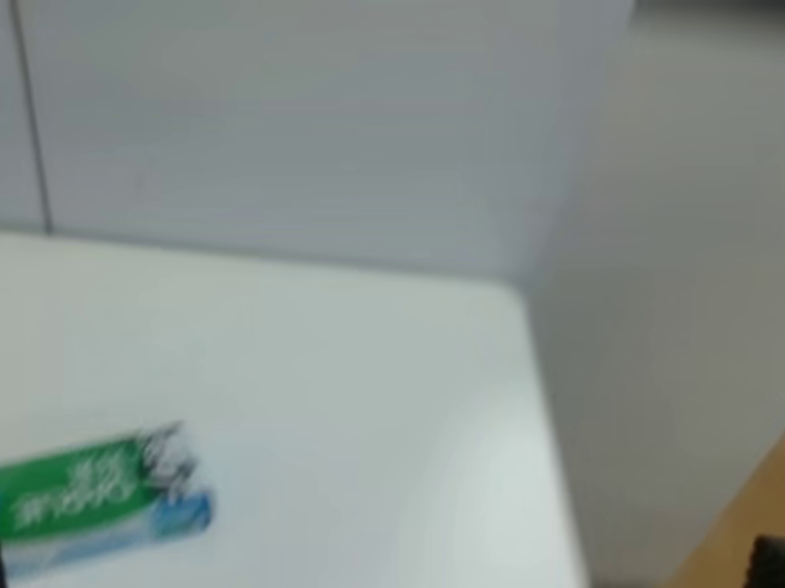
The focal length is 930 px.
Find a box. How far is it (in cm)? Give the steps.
Position in the image: (37, 499)
Edge pixels: (20, 461), (45, 568)
Size in the image = √((45 − 20)² + (568 − 461)²) = 110 px
Real size ≈ 6.4 cm
Distance = focal length × real size ÷ size in the image = 930 × 6.4 ÷ 110 = 54.1 cm
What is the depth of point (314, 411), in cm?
67.7
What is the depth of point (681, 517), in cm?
118.9
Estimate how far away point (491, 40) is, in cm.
59.6
